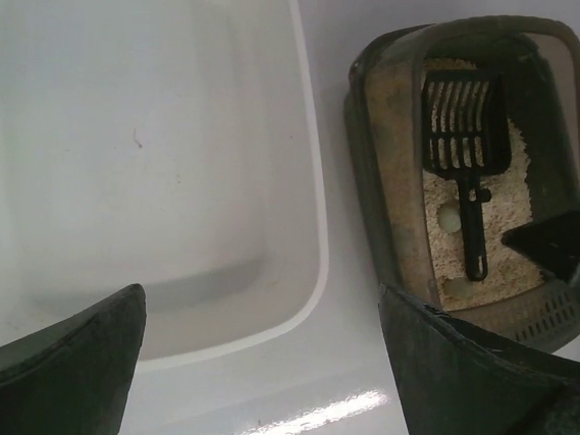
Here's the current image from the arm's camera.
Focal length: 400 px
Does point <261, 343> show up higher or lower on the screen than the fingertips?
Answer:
Lower.
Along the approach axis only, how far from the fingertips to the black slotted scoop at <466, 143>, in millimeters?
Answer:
About 291 mm.
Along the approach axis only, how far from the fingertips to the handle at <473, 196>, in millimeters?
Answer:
About 242 mm.
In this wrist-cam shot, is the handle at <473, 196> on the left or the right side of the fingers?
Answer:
Right.
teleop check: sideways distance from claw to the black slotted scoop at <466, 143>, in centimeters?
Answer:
Right by 22.9 cm.
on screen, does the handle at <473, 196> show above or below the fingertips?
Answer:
Above.
